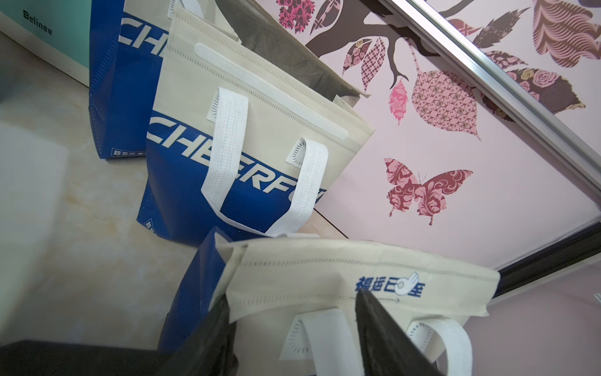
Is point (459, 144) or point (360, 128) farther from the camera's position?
point (459, 144)

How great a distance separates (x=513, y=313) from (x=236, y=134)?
2.168 feet

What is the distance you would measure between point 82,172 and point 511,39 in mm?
700

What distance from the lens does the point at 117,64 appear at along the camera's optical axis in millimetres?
248

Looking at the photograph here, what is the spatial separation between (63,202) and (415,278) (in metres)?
0.379

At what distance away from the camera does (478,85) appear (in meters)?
0.400

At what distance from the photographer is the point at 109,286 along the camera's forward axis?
238 millimetres

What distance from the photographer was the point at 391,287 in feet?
0.393

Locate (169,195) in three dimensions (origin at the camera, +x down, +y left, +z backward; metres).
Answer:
(0.008, 0.154, -0.251)

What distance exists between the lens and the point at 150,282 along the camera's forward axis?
0.263 m

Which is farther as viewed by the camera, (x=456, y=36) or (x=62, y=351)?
(x=456, y=36)

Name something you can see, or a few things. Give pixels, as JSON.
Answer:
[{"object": "bag", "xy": [329, 271]}]

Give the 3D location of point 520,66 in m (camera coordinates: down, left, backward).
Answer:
(-0.199, -0.386, -0.383)

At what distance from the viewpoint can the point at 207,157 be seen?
0.228 m

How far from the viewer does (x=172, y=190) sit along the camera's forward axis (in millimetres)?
246

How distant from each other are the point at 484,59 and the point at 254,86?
16.42 inches

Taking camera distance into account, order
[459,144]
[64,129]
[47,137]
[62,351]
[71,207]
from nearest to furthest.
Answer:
[62,351] < [71,207] < [47,137] < [64,129] < [459,144]

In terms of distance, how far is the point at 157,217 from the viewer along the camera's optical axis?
284 millimetres
